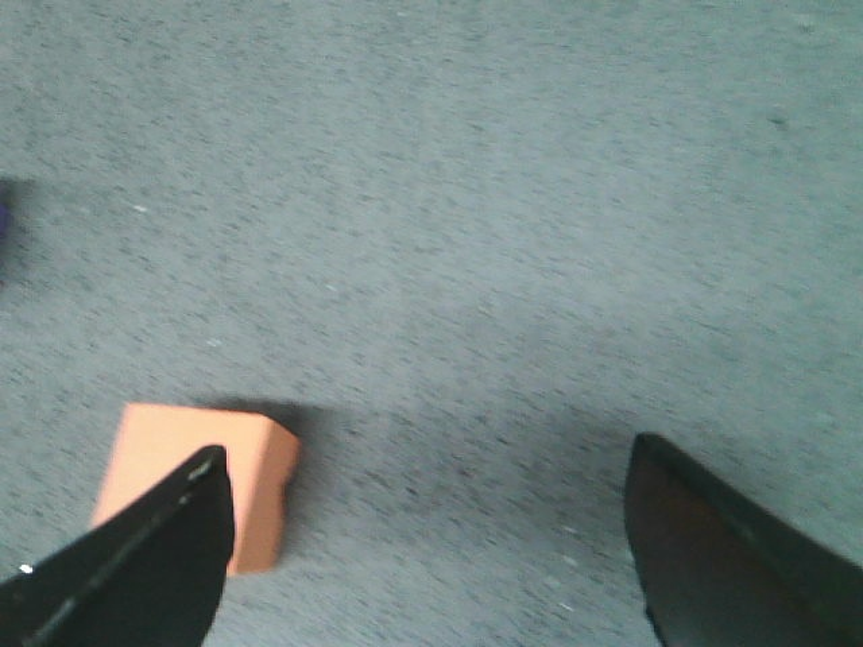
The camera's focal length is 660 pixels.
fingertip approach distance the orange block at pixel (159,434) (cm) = 13.7
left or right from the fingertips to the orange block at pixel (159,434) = left
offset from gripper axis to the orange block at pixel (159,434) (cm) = 11.2 left, then 7.2 down
